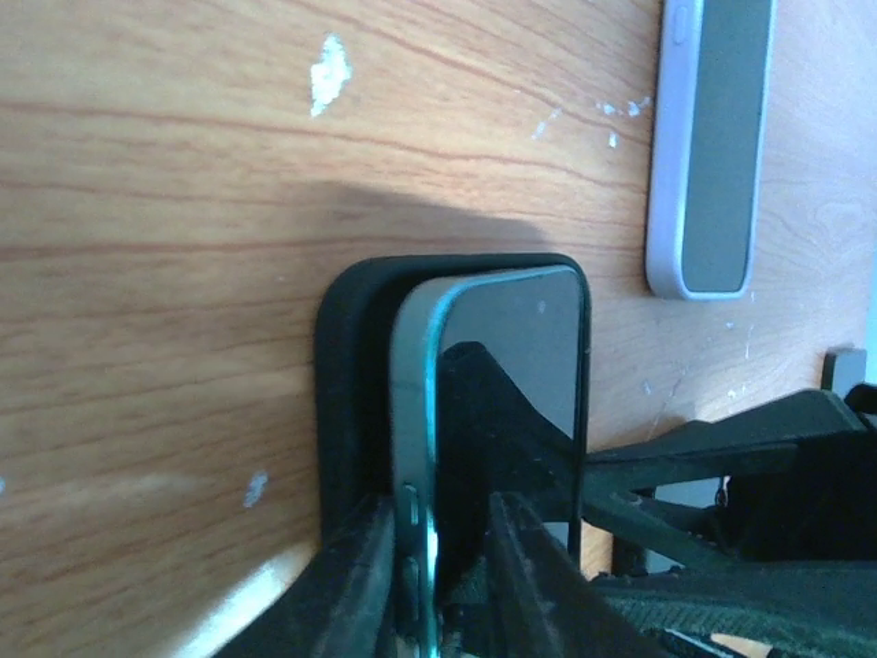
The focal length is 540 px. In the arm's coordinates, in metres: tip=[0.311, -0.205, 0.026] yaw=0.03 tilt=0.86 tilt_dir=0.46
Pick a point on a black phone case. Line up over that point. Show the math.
Black phone case: at (350, 399)
Going straight down, the gripper lands at: (441, 527)
Gap right in the image ≈ -0.013 m
Gap up in the image ≈ 0.024 m
Image right, in the arm's axes = (cos(yaw), sin(yaw)) = (cos(0.03), sin(0.03)) = (1.000, 0.030)
Image up, in the arm's axes = (-sin(yaw), cos(yaw)) = (-0.030, 1.000)
Move = gap right × image right + gap up × image up = -0.013 × (1.000, 0.030) + 0.024 × (-0.030, 1.000) = (-0.014, 0.024) m
New position = tip + move = (0.311, -0.205) + (-0.014, 0.024) = (0.297, -0.181) m
Length of the move = √((-0.014)² + 0.024²) = 0.028 m
Lined up to begin with (within 0.02 m)? 0.028 ≥ 0.02, so no
